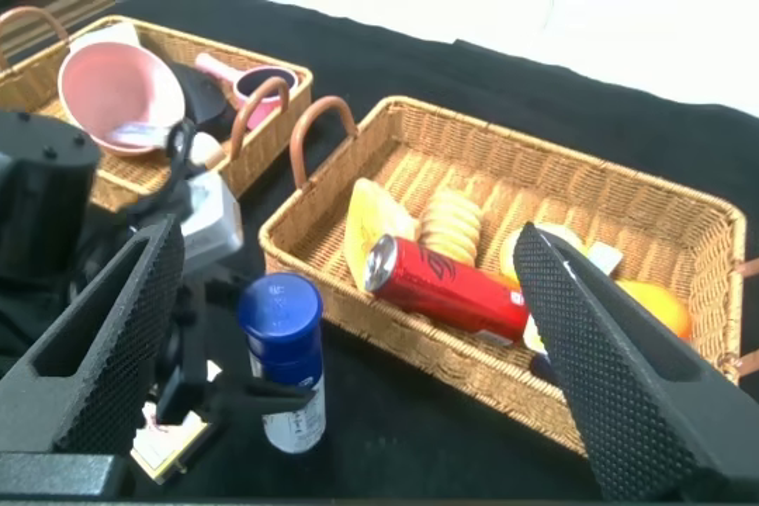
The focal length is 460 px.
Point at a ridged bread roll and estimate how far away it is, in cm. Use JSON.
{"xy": [451, 224], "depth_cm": 47.5}
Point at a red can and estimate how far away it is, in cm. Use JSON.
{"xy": [447, 287], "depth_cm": 37.5}
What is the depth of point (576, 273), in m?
0.103
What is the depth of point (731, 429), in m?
0.070
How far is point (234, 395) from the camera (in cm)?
26.4
